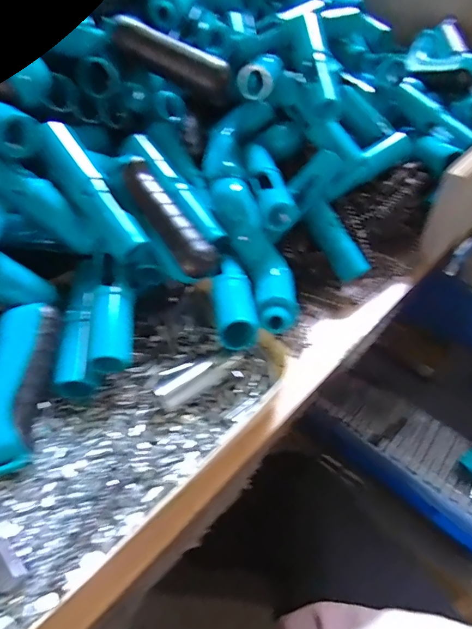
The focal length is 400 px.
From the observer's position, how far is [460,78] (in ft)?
1.579

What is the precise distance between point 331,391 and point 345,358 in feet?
1.023

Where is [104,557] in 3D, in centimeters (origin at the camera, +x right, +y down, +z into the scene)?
(-7.6, 14.1, 23.2)

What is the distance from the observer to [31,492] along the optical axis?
0.249 m

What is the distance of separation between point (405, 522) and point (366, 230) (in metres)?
0.425

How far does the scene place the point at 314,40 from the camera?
1.324 ft

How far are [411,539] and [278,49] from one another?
2.110 feet

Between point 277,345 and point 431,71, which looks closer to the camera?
point 277,345

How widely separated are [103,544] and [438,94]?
604mm

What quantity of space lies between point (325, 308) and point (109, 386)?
21.9 centimetres

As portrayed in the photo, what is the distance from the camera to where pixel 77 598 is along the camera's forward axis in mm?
221

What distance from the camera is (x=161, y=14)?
0.386 meters

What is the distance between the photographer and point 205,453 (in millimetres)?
276

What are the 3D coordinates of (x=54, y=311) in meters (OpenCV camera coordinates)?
(-0.133, -0.002, 0.293)

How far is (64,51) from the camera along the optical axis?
0.336 metres

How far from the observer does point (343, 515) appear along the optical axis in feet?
1.672

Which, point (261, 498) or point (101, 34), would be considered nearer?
point (101, 34)

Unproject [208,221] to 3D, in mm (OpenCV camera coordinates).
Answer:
(-23, -79, 339)

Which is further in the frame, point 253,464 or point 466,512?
point 466,512

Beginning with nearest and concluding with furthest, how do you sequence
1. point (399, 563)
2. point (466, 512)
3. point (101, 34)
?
point (101, 34) → point (399, 563) → point (466, 512)

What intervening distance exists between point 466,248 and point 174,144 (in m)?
0.629

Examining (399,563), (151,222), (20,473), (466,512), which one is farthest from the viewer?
(466,512)

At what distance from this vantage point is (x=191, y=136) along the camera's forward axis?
0.405 metres
